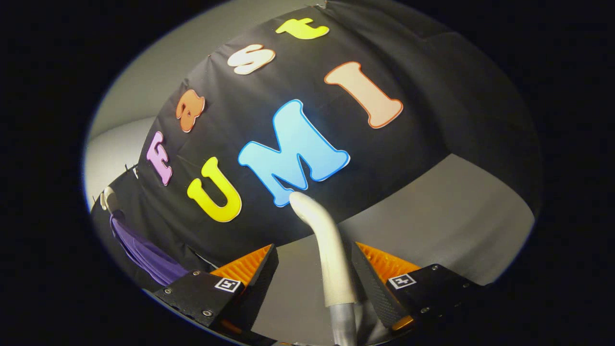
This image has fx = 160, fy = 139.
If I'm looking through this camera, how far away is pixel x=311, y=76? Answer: 0.444 meters.
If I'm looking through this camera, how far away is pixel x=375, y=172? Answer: 0.515 meters.
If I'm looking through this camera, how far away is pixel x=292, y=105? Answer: 0.476 meters.
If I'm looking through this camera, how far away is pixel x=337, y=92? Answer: 0.456 meters.
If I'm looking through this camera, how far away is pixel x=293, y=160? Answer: 0.526 meters.
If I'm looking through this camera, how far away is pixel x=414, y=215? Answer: 0.201 meters.
